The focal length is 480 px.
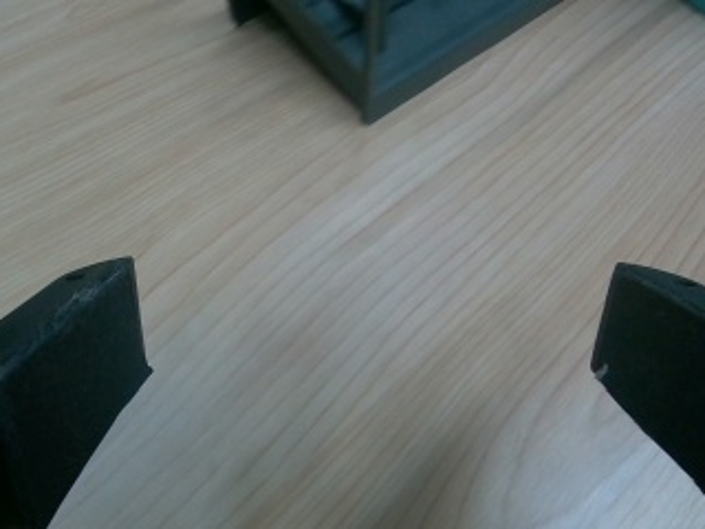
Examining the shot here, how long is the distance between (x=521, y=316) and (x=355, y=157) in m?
0.084

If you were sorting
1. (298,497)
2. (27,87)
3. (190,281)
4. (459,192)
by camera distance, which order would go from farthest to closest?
(27,87)
(459,192)
(190,281)
(298,497)

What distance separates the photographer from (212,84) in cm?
20.5

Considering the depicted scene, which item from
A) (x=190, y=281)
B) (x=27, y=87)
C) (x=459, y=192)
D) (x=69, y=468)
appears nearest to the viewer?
(x=69, y=468)

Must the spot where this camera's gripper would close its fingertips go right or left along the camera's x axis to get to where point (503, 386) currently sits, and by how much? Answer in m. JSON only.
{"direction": "right", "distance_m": 0.041}

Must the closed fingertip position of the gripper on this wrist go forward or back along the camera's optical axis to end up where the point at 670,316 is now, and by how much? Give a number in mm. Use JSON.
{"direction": "back", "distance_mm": 37}

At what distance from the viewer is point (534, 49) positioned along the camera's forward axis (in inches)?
8.84

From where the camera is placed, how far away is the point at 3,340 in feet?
0.192

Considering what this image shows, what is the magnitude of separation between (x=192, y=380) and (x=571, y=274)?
12.5 cm

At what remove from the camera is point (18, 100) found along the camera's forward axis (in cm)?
19.7

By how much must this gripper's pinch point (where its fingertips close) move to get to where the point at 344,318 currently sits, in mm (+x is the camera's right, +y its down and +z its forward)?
(-5, 9, 36)

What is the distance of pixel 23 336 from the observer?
5.9 centimetres

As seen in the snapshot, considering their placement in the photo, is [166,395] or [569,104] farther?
[569,104]

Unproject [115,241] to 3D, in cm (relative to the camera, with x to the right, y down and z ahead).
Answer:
(-8.3, -0.8, 16.2)

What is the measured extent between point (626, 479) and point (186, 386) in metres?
0.123

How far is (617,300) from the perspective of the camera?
0.086m

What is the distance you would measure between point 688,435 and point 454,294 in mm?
84

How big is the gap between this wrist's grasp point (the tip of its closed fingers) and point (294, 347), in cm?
4.1

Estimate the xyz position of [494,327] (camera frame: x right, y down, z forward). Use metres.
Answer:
(0.043, 0.019, 0.150)

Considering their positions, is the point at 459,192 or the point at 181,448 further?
the point at 459,192

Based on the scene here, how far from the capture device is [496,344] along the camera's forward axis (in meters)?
0.147

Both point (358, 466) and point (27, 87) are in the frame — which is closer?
point (358, 466)

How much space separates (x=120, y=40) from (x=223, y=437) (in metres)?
0.193

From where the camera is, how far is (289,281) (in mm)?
156

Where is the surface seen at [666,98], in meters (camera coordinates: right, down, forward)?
(0.132, -0.070, 0.209)

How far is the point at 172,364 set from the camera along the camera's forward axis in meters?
0.140

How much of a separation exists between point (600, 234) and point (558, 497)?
0.292ft
